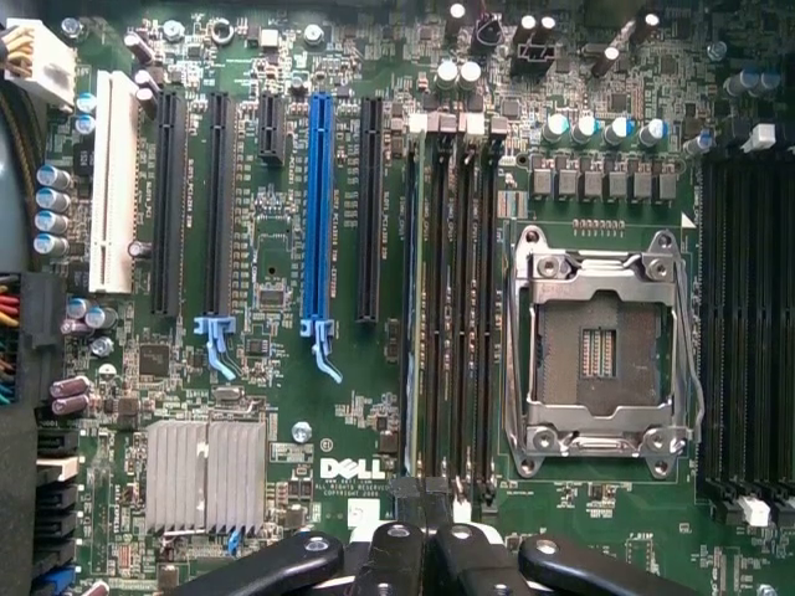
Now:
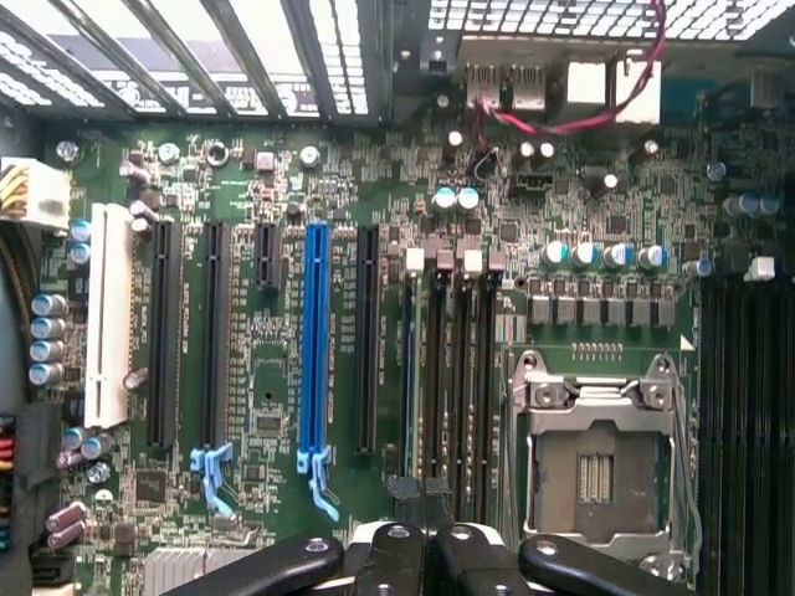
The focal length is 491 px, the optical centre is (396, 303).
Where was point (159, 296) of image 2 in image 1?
[164, 164]
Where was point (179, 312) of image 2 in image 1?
[183, 187]
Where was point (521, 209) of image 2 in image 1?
[522, 87]
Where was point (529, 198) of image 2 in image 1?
[531, 76]
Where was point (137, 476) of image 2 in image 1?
[140, 350]
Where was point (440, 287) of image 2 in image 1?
[442, 159]
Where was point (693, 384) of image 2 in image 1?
[695, 262]
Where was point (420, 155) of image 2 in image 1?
[423, 35]
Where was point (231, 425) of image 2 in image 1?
[235, 299]
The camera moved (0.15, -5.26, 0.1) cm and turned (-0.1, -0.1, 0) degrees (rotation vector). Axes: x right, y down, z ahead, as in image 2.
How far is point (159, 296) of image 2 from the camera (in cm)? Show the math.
In image 1: (164, 164)
Lens distortion: small
Corrected for the turn = (164, 164) rotated by (0.1, 0.1, 0) degrees = (165, 163)
Parallax in y = 163 - 296 = -133 px
Pixels from centre = 163 - 303 = -140 px
Depth = (focal length * move down - pixels from centre * move ahead) / parallax = (491 * (-5.26) - (-140) * 0.1) / (-133) = (-2582.66 - (-14)) / (-133) = -2568.66 / (-133) = 19.3 cm
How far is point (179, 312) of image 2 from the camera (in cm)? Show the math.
In image 1: (183, 187)
Lens distortion: small
Corrected for the turn = (183, 187) rotated by (0.1, 0.1, 0) degrees = (184, 186)
Parallax in y = 186 - 312 = -126 px
Pixels from centre = 186 - 303 = -117 px
Depth = (focal length * move down - pixels from centre * move ahead) / parallax = (491 * (-5.26) - (-117) * 0.1) / (-126) = (-2582.66 - (-11.7)) / (-126) = -2570.96 / (-126) = 20.4 cm
